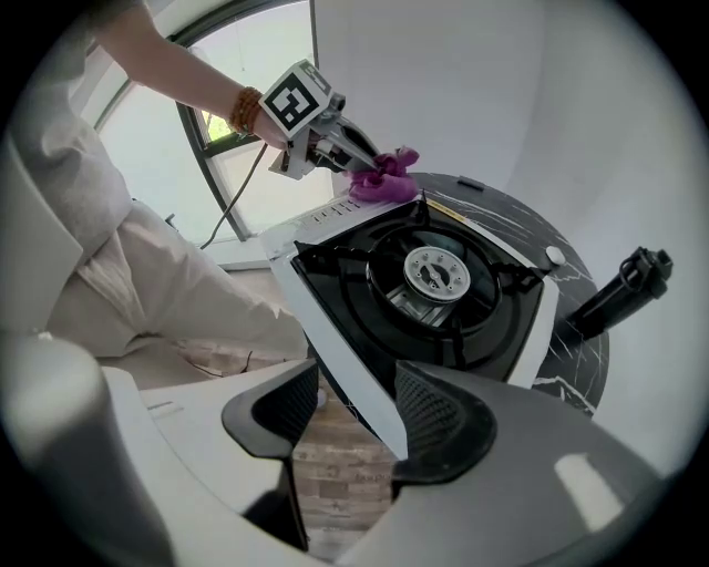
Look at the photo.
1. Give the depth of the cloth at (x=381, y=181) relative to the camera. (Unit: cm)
21.9 centimetres.
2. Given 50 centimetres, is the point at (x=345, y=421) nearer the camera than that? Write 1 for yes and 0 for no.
0
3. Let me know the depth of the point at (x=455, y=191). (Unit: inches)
17.7 inches.
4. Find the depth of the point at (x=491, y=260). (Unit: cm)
15.1 centimetres.
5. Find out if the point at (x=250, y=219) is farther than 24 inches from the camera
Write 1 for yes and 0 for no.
1
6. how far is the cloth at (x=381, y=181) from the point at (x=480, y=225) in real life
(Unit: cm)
28.9 centimetres.
